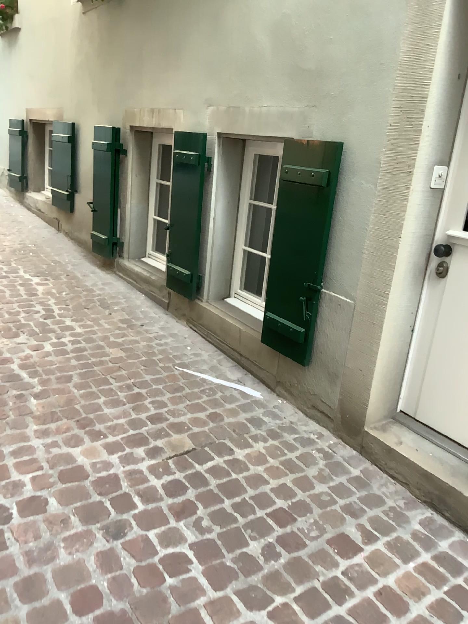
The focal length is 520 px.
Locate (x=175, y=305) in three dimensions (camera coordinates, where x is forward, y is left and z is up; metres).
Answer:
(3.64, 0.40, 0.00)

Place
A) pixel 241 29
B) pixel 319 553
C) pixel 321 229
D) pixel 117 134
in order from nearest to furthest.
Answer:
pixel 319 553
pixel 321 229
pixel 241 29
pixel 117 134

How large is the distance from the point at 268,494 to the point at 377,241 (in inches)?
42.7

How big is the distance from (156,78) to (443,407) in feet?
9.29

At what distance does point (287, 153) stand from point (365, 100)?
43cm

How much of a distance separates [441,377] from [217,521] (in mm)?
1092

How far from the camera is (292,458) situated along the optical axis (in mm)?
2209

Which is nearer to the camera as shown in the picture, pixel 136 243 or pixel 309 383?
pixel 309 383

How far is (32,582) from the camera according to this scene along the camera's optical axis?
1.47 meters

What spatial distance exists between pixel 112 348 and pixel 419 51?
83.7 inches

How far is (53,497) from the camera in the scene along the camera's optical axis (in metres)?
1.79

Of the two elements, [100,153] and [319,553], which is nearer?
[319,553]

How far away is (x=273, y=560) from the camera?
5.48 ft

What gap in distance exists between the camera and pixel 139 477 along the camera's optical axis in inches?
77.0

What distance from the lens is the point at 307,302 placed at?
2.44m

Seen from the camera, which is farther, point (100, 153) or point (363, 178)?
point (100, 153)

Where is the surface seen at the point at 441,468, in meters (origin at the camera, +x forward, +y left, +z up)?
(2.02, -0.81, -0.63)

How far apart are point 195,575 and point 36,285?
279 centimetres

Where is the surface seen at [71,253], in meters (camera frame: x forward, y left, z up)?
(4.76, 1.48, 0.47)

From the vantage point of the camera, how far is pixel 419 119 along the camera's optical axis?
195 cm

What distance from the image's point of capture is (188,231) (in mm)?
3418

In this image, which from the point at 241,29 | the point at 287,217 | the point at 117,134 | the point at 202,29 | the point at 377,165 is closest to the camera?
the point at 377,165

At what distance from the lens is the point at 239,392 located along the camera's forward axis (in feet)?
8.87
